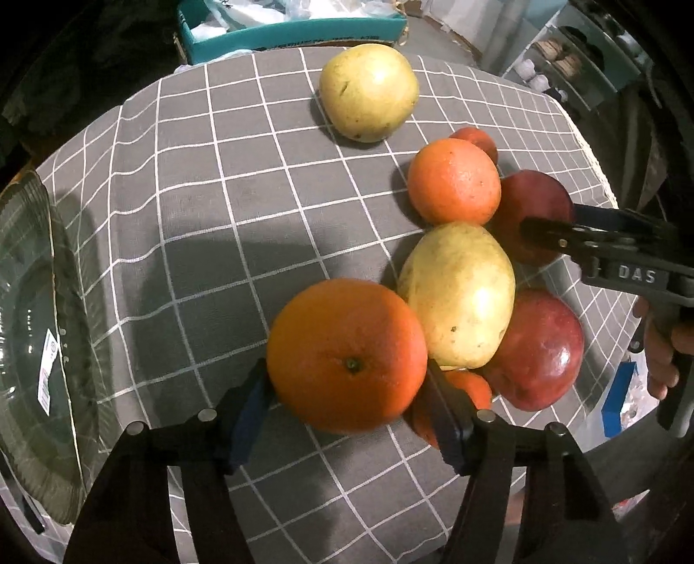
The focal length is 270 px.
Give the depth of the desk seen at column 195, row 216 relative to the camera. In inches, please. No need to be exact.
Approximately 5 inches.
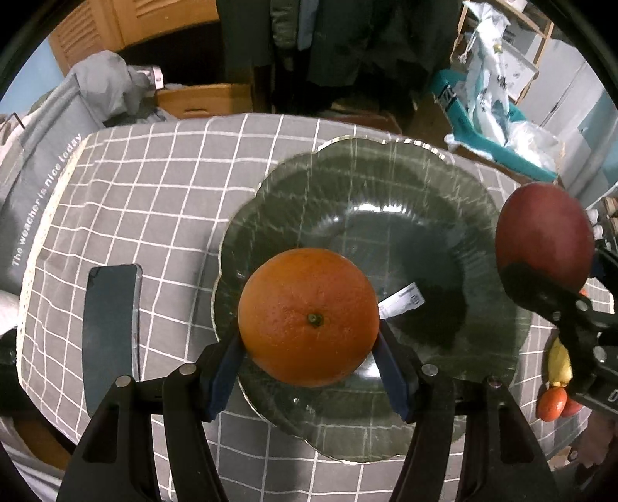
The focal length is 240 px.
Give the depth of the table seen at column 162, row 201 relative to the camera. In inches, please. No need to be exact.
Approximately 8 inches.
